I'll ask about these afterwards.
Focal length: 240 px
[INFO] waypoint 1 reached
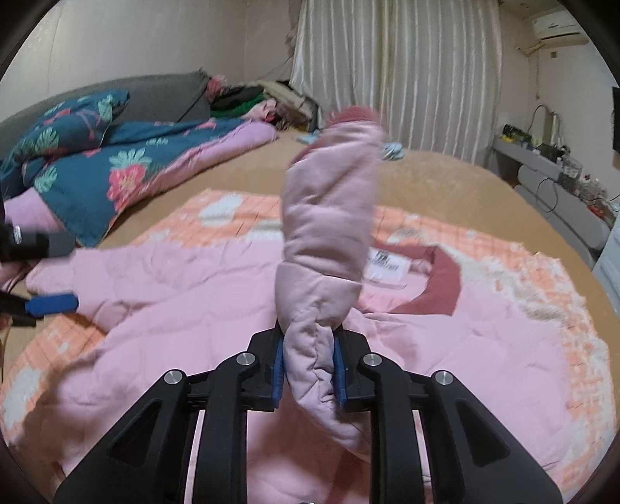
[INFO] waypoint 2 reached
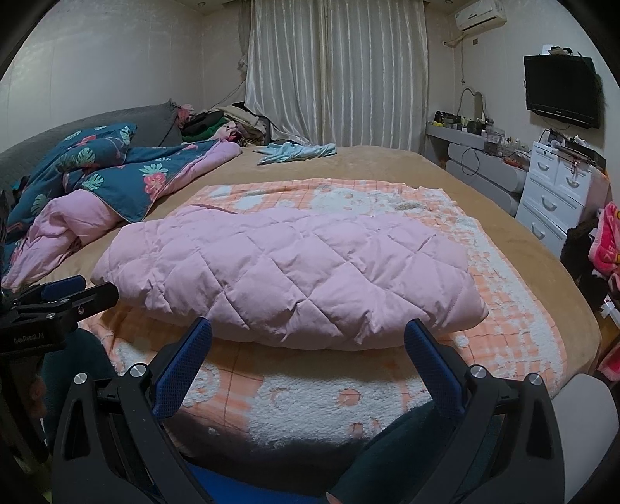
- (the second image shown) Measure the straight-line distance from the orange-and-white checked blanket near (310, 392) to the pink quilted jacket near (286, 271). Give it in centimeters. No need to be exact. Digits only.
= 15
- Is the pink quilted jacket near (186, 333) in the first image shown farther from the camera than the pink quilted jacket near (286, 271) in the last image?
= no
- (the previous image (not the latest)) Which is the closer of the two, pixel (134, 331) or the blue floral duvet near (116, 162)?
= pixel (134, 331)
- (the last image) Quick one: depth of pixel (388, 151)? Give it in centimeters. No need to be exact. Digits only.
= 158
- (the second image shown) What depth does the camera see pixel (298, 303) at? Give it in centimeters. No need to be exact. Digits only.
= 25
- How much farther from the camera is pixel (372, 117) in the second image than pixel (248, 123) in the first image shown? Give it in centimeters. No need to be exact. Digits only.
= 131
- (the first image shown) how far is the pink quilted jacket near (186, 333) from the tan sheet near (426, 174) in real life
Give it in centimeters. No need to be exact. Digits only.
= 91
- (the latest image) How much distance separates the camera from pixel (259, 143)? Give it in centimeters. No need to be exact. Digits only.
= 242
